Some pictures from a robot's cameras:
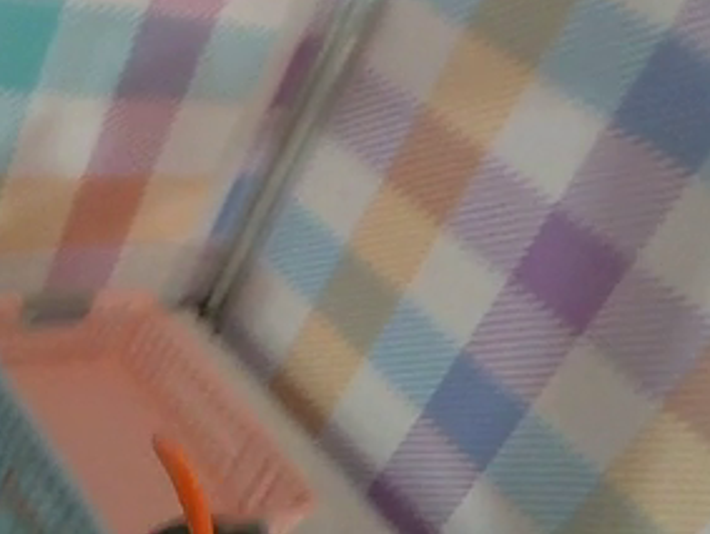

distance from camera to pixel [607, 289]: 92 cm
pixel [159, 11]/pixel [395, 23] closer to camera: pixel [159, 11]
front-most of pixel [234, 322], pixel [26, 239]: pixel [26, 239]
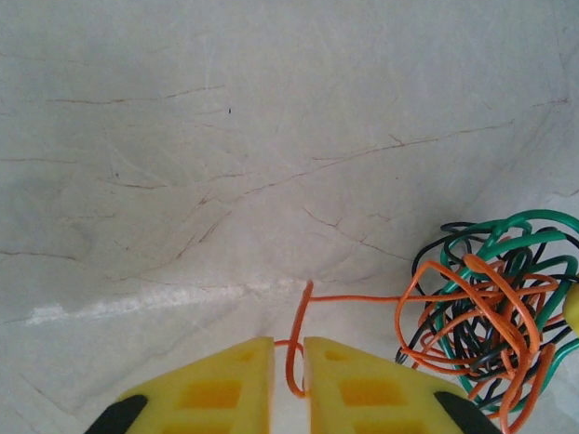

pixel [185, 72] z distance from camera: 10 cm
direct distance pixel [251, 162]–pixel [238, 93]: 2 cm
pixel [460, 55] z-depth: 14 cm
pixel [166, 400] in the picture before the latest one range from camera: 96 cm
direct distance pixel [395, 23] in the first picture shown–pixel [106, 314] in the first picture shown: 42 cm
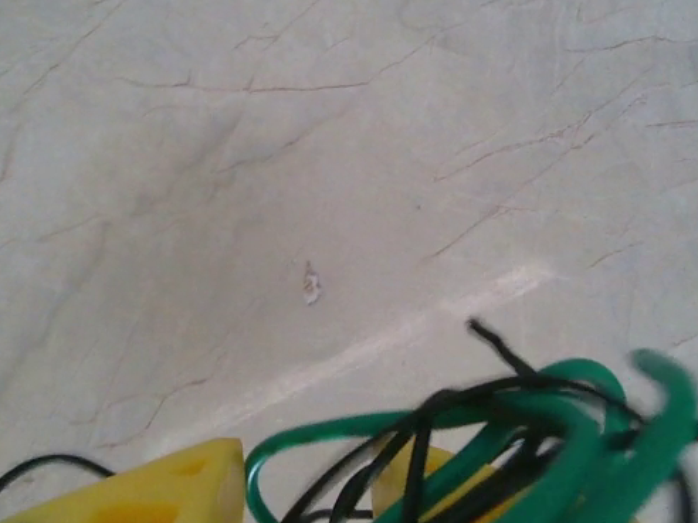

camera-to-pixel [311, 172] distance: 14 cm
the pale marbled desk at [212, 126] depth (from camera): 13 cm
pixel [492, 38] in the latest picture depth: 15 cm
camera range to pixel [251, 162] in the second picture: 11 cm
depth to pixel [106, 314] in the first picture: 95 cm
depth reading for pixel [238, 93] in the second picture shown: 11 cm
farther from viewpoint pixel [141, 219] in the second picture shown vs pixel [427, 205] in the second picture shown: pixel [427, 205] in the second picture shown
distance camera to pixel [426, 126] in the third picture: 15 cm
